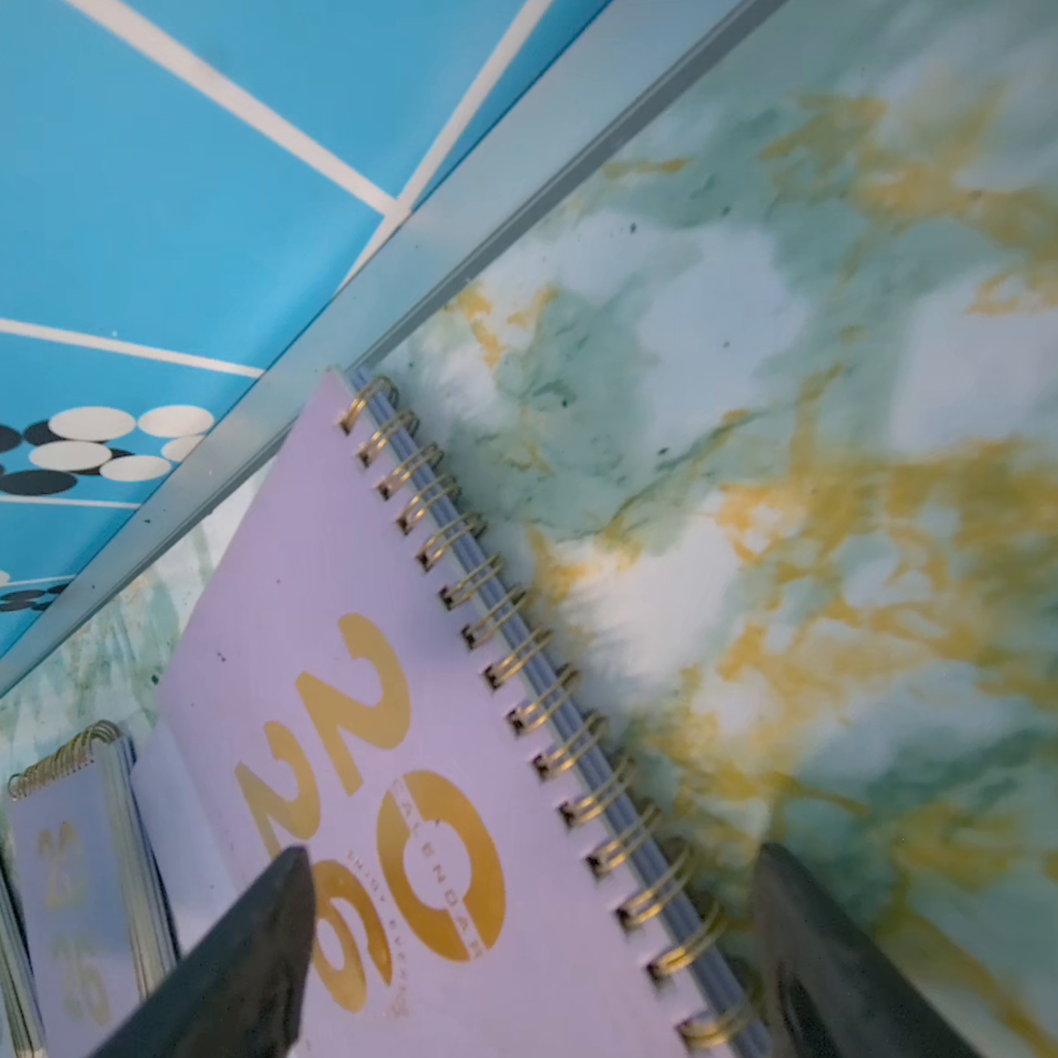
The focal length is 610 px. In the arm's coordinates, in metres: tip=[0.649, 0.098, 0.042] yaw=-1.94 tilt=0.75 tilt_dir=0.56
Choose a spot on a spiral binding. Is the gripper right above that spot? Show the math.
Spiral binding: at (715, 1028)
Where the gripper would land: (568, 840)
Error right in the picture: about 0.025 m
Error up in the picture: about -0.019 m
Picture right, in the arm's axes = (cos(yaw), sin(yaw)) = (cos(-1.94), sin(-1.94)) = (-0.361, -0.933)
Picture up, in the arm's axes = (-sin(yaw), cos(yaw)) = (0.933, -0.361)
Move = error right * picture right + error up * picture up = 0.025 * (-0.361, -0.933) + (-0.019) * (0.933, -0.361) = (-0.027, -0.016) m
Goal = tip + move = (0.649, 0.098) + (-0.027, -0.016) = (0.622, 0.082) m
Length of the move = sqrt((-0.027)^2 + (-0.016)^2) = 0.031 m
Lined up (within 0.02 m)? 0.031 >= 0.02, so no
